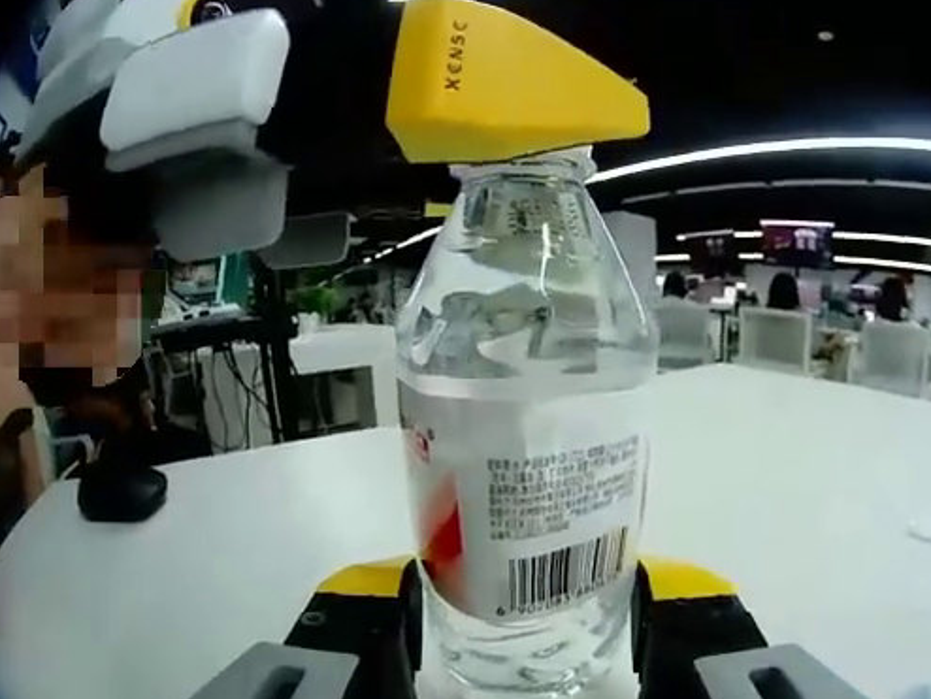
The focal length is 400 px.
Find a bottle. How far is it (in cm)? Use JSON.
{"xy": [526, 326], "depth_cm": 6.6}
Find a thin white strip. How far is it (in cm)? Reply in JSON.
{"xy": [803, 144], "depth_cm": 233.5}
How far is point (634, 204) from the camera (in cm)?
446.2
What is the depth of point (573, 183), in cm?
7.3
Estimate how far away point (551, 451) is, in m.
0.068
